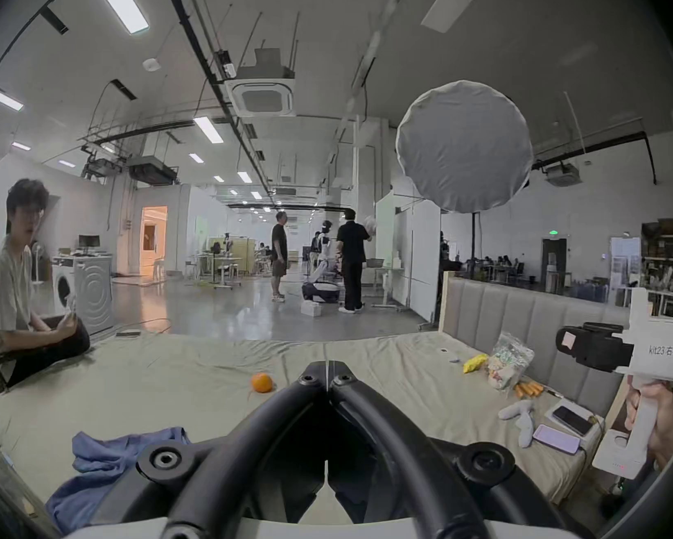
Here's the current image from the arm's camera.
The image puts the spot at pixel x=142, y=224 at a depth of 18.9 ft.
The image puts the spot at pixel x=183, y=124 at a depth of 12.3 ft.
The image puts the spot at pixel x=218, y=140 at a depth of 13.9 ft.
The image puts the spot at pixel x=170, y=381 at a depth of 2.1 ft.
The image puts the spot at pixel x=419, y=310 at a depth of 11.3 ft.
The image puts the spot at pixel x=439, y=208 at a depth of 9.2 ft.
The range from the camera to the spot at pixel x=457, y=384 is 2.5 ft.
